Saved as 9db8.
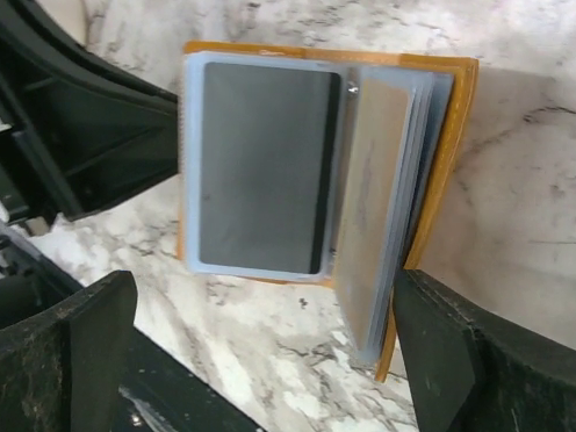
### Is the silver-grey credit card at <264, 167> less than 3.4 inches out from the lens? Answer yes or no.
no

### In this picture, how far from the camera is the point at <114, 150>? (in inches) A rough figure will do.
Maybe 9 inches.

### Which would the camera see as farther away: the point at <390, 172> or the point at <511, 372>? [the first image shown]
the point at <390, 172>

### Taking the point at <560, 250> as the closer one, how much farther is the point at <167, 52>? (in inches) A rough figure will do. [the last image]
By about 5 inches.

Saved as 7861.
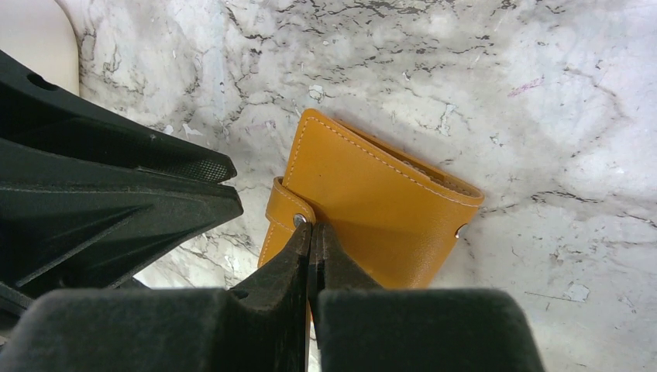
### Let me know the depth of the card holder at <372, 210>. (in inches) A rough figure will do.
I'd estimate 5 inches.

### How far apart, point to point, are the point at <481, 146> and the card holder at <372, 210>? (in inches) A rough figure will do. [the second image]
Around 2 inches, point to point.

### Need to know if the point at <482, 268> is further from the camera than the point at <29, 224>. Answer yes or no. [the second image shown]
yes

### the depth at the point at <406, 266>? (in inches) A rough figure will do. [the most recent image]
Looks like 5 inches.

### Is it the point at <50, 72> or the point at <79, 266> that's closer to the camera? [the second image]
It's the point at <79, 266>.

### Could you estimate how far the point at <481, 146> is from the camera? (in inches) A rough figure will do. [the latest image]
5 inches from the camera.

